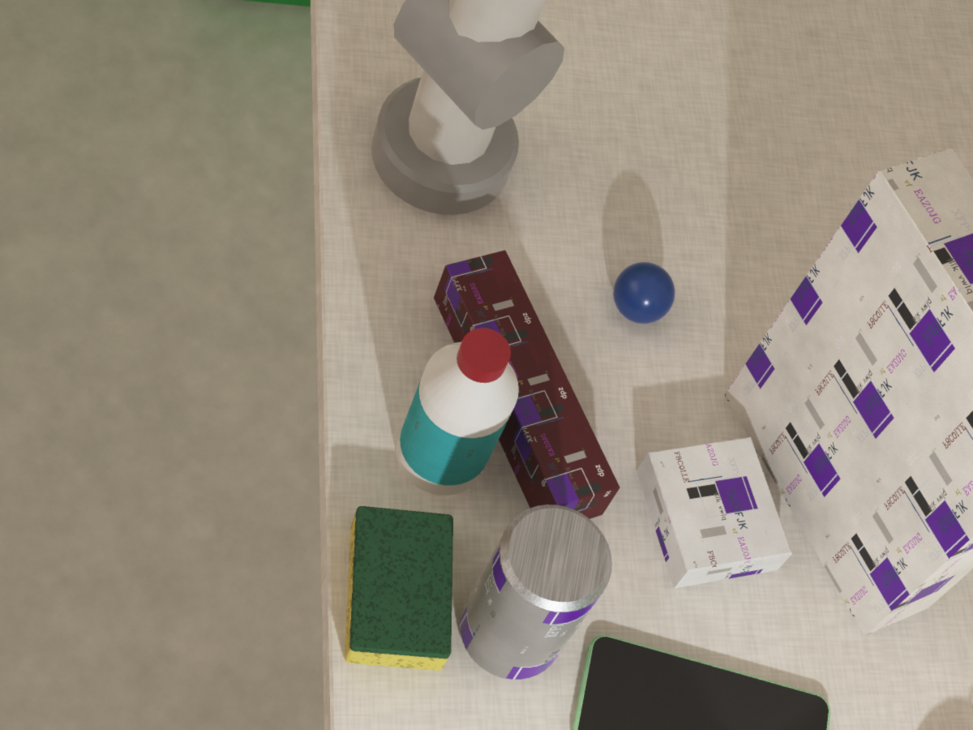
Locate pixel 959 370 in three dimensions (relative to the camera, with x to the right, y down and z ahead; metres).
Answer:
(0.264, 0.003, 1.022)

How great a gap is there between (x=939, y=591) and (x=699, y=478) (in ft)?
0.556

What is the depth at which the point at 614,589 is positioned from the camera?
1173 millimetres

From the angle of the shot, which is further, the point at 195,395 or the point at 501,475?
the point at 195,395

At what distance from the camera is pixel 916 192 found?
1.031 meters

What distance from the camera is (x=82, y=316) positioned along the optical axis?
2052 millimetres

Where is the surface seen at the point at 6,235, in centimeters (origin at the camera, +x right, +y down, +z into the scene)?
(-54.6, -14.7, 208.1)

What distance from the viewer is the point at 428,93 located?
122.2 centimetres

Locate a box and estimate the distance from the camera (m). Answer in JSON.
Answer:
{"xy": [713, 512], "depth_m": 1.182}

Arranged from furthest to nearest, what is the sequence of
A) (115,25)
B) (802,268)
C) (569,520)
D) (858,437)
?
(115,25) > (802,268) > (858,437) > (569,520)

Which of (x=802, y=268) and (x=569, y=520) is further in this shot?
(x=802, y=268)

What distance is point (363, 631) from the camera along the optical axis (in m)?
1.093

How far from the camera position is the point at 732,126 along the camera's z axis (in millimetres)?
1383

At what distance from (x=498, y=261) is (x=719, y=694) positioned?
0.318 m

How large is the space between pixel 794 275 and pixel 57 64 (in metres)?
1.191

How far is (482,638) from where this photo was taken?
1.097 m

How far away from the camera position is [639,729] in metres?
1.122

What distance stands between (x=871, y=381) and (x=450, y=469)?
264 mm
